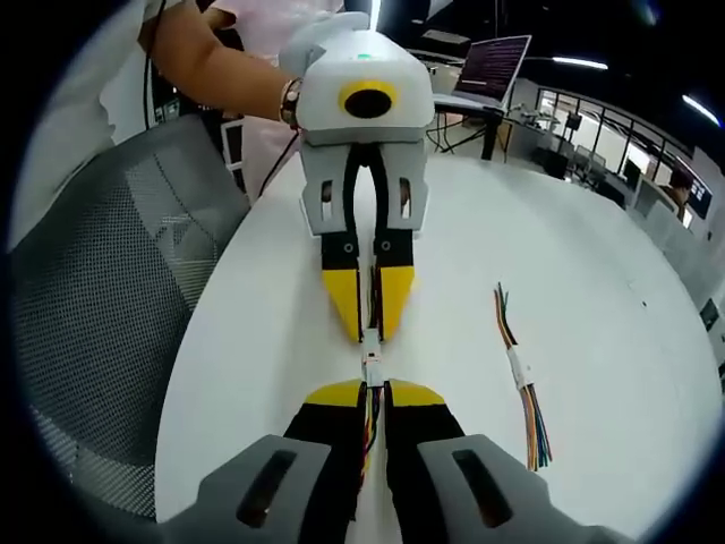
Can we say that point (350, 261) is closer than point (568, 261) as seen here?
Yes

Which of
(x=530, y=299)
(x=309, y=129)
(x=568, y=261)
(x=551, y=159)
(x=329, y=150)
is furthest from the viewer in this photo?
(x=551, y=159)

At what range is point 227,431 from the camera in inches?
4.26

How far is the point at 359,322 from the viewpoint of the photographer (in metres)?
0.154

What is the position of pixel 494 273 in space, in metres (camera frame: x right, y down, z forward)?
(0.125, -0.002, 0.218)

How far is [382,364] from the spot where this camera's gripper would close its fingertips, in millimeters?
24

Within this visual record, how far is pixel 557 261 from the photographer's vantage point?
0.786 ft

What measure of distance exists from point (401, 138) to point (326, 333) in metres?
0.139

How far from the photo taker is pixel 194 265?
21.9 centimetres

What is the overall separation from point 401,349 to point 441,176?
35.5 cm

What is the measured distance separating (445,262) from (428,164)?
30.9 centimetres

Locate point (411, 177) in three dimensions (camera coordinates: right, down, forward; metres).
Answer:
(0.026, -0.061, 0.138)

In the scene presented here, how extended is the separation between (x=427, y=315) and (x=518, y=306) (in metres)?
0.090

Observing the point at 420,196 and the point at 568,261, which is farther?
the point at 568,261

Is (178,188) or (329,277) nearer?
(329,277)

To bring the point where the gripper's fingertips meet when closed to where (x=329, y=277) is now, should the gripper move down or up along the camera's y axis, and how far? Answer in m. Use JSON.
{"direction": "up", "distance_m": 0.054}

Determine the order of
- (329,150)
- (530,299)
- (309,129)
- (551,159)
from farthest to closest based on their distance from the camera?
(551,159), (530,299), (329,150), (309,129)

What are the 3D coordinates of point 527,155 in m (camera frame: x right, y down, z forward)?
(2.859, -2.181, 3.269)

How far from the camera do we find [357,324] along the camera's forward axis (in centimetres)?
15.0

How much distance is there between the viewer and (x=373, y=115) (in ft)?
0.309

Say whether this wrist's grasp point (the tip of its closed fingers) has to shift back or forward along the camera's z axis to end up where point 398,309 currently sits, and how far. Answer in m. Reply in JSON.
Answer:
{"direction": "forward", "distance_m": 0.020}

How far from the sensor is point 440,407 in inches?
3.03

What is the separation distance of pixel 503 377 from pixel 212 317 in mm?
234

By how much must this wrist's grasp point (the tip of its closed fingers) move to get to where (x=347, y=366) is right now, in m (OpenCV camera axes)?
(-0.026, 0.004, 0.022)

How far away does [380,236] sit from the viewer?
0.472ft

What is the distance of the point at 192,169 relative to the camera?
216 millimetres
